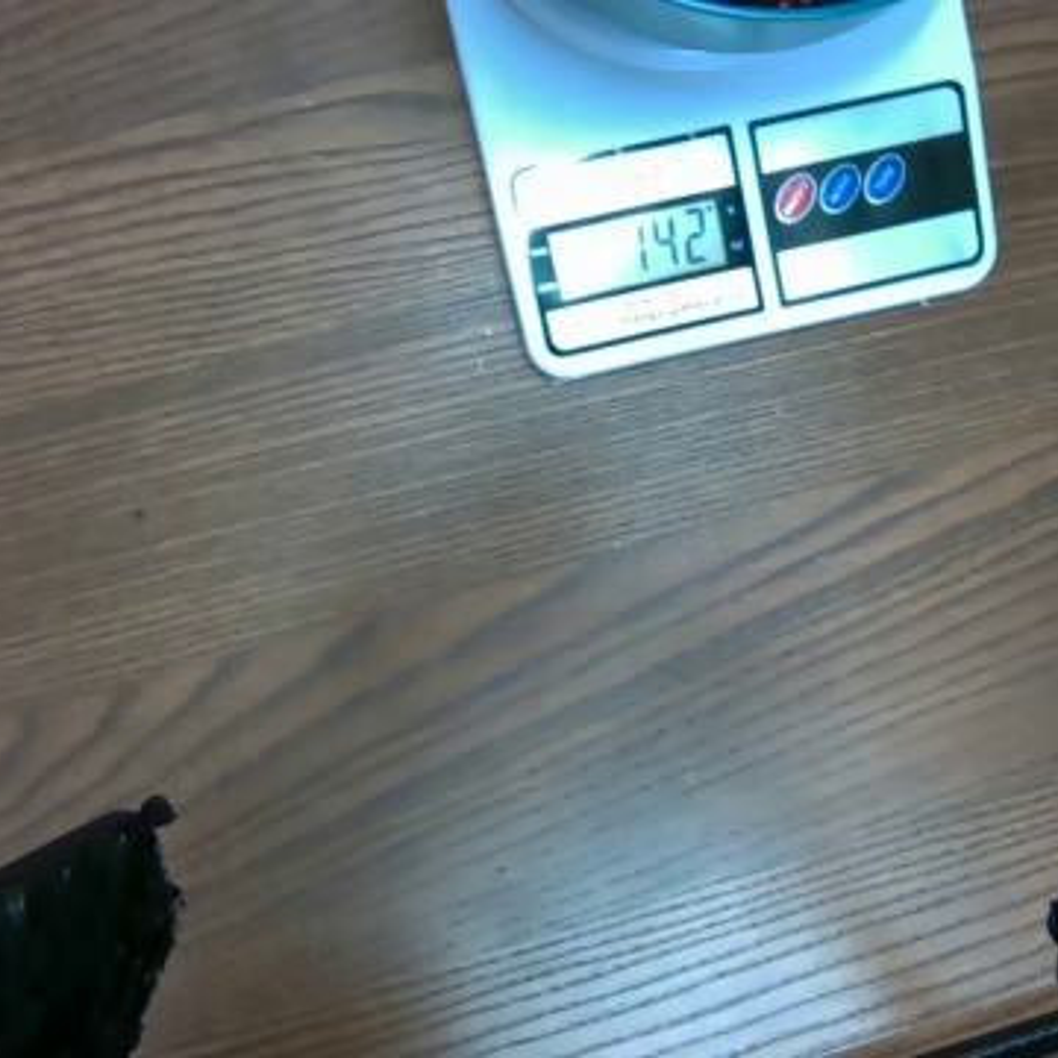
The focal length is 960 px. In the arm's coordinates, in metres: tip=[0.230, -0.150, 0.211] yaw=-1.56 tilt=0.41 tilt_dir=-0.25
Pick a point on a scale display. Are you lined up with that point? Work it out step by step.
Scale display: pixel (665, 245)
Where the gripper would land: (559, 592)
Gap right in the picture ≈ 0.032 m
Gap up in the picture ≈ 0.110 m
Picture right, in the arm's axes = (cos(yaw), sin(yaw)) = (cos(-1.56), sin(-1.56)) = (0.011, -1.000)
Picture up, in the arm's axes = (-sin(yaw), cos(yaw)) = (1.000, 0.011)
Move = gap right * picture right + gap up * picture up = 0.032 * (0.011, -1.000) + 0.110 * (1.000, 0.011) = (0.110, -0.031) m
Target = tip + move = (0.230, -0.150) + (0.110, -0.031) = (0.340, -0.181) m
Distance to move = sqrt(0.110^2 + (-0.031)^2) = 0.114 m
Lined up (within 0.02 m)? 0.114 >= 0.02, so no
